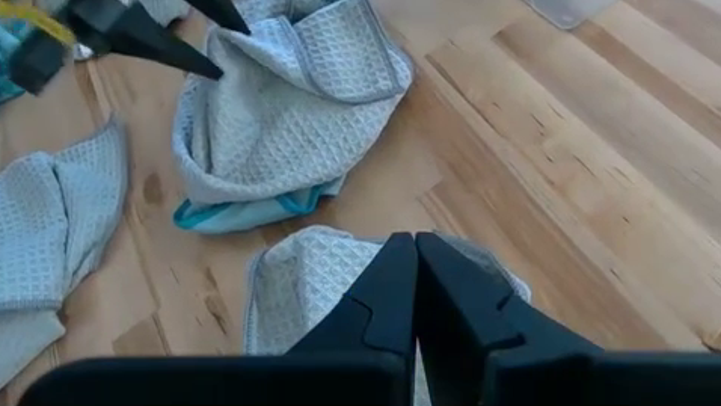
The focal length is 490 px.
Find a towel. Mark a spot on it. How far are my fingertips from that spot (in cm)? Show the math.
Where the fingertips would meet: at (419, 253), depth: about 10.9 cm
Towel: at (290, 110), depth: about 33.9 cm
Forward = object depth - fingertip depth = 33.9 - 10.9 = 23.0 cm
Right of the fingertips: about -6.7 cm
Down from the fingertips: about -6.0 cm
Distance = sqrt(forward^2 + right^2 + down^2) = sqrt(23.0^2 + (-6.7)^2 + (-6.0)^2) = 24.7 cm
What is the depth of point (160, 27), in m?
0.301
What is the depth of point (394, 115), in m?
0.367
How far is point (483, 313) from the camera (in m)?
0.068
